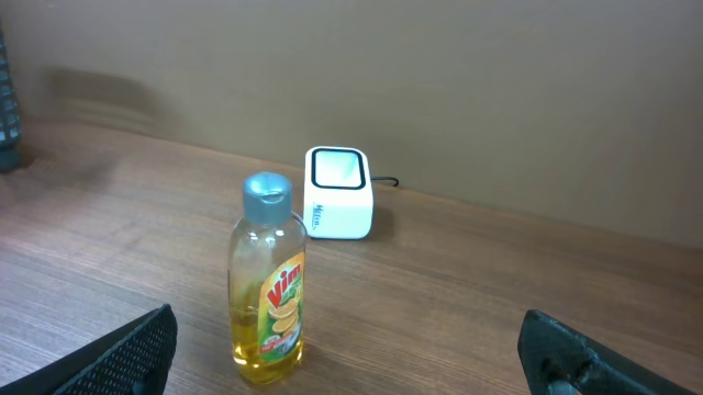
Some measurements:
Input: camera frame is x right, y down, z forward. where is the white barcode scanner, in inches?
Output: (-0.5, 0.8, 17.9)
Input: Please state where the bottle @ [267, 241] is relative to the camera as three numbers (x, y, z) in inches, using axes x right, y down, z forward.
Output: (-2.0, 1.1, 9.0)
